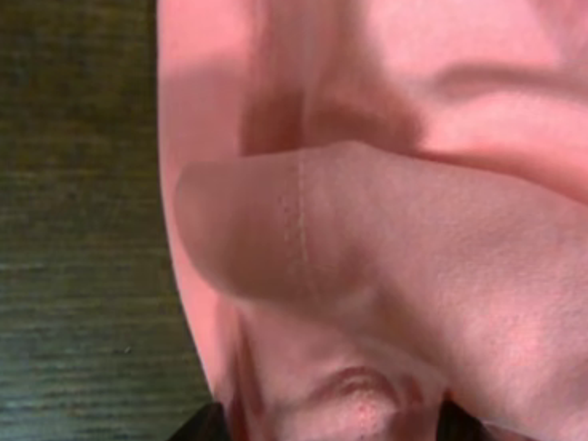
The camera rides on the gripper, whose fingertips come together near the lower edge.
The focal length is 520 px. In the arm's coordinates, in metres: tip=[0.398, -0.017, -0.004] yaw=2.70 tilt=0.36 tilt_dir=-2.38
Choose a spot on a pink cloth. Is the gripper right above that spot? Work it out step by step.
Pink cloth: pixel (504, 150)
Where the gripper would land: (332, 428)
Offset right in the image ≈ 0.029 m
Offset up in the image ≈ 0.050 m
Image right, in the arm's axes = (cos(yaw), sin(yaw)) = (cos(2.70), sin(2.70)) = (-0.904, 0.427)
Image up, in the arm's axes = (-sin(yaw), cos(yaw)) = (-0.427, -0.904)
Move = offset right × image right + offset up × image up = 0.029 × (-0.904, 0.427) + 0.050 × (-0.427, -0.904) = (-0.048, -0.033) m
New position = tip + move = (0.398, -0.017) + (-0.048, -0.033) = (0.350, -0.050) m
Length of the move = √((-0.048)² + (-0.033)²) = 0.058 m
Lined up (within 0.02 m)? 0.058 ≥ 0.02, so no
